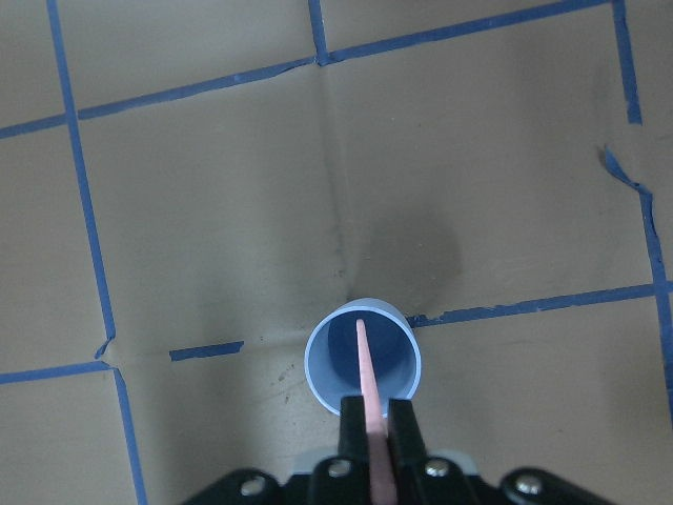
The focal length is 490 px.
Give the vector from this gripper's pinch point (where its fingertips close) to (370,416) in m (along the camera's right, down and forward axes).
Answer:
(-0.001, -0.004, 0.004)

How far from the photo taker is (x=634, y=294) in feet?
1.299

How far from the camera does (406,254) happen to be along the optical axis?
0.421 meters

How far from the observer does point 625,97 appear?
38.8cm

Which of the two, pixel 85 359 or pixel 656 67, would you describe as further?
pixel 85 359

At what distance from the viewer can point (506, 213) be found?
40.7 centimetres

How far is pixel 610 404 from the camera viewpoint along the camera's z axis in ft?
1.324

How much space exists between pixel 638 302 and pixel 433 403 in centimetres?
18.9

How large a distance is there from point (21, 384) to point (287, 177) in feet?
1.125

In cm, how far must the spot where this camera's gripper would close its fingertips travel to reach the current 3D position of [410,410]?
1.9

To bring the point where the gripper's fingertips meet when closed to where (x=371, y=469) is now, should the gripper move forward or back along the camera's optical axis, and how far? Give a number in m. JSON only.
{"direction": "back", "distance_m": 0.028}

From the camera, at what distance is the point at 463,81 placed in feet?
1.331

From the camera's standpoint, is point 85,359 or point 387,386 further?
point 85,359

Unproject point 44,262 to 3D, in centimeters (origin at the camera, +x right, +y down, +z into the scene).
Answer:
(-29.1, 1.3, 47.3)

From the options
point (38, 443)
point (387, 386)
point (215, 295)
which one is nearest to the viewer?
point (387, 386)

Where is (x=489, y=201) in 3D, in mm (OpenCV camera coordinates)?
(123, -40, 408)

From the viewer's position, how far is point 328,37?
420 mm

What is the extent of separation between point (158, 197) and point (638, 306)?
1.404 ft

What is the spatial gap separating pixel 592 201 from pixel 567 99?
0.281 feet

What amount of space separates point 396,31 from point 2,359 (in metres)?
0.494

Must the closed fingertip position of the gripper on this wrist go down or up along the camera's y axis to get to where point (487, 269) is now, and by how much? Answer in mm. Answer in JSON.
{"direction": "up", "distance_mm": 43}

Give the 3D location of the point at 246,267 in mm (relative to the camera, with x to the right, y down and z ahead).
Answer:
(-88, 17, 443)

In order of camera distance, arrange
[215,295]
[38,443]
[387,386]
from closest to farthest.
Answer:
[387,386] < [215,295] < [38,443]

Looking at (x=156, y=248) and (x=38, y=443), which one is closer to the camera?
(x=156, y=248)

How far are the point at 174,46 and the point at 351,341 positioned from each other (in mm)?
309

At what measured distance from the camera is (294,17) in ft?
1.388

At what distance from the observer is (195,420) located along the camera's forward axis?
46.0 cm
